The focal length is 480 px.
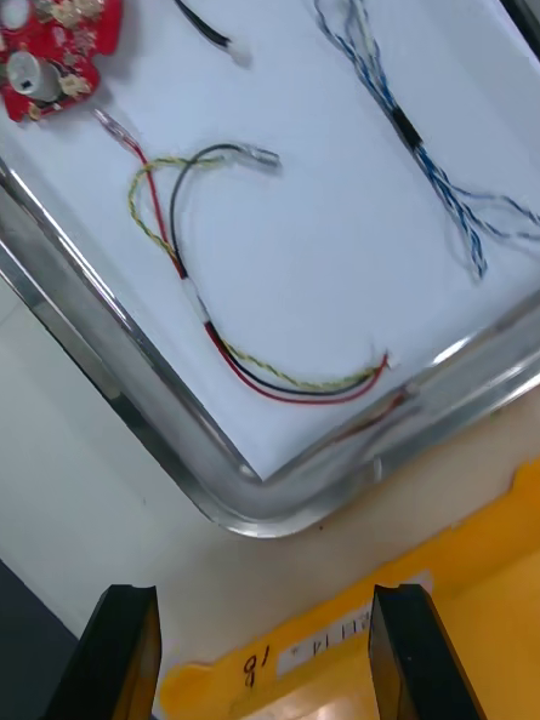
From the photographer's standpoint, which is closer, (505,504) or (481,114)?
(481,114)

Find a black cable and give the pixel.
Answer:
(198, 22)

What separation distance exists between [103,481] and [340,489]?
0.437 feet

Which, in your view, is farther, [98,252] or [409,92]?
[98,252]

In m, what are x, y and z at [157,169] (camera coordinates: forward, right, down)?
(0.222, -0.052, -0.089)

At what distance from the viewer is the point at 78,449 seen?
0.857ft

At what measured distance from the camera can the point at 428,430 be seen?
0.701 feet

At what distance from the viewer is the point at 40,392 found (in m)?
0.256

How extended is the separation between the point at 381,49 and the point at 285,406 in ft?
0.544

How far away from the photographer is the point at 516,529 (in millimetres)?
209

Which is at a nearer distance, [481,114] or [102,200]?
[481,114]

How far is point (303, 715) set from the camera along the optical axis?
208 millimetres

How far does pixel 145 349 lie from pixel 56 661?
0.691ft

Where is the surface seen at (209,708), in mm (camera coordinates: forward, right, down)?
(237, -31, 177)

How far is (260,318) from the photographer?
9.21 inches

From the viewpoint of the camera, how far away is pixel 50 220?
231mm

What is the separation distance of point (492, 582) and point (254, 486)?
113 mm

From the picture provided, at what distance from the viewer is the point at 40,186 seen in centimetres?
22.8
